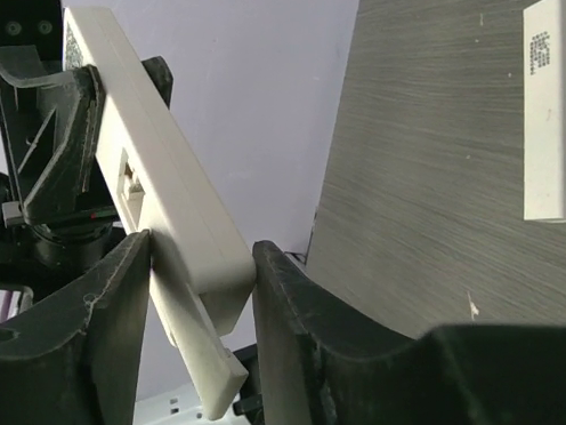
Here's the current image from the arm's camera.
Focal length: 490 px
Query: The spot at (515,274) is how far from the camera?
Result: 392 millimetres
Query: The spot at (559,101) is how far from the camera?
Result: 341 millimetres
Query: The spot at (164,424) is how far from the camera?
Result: 454 millimetres
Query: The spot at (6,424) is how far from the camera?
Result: 51 millimetres
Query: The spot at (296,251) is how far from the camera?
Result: 817 millimetres
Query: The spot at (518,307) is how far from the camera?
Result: 387 millimetres
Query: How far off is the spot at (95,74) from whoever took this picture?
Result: 164 millimetres
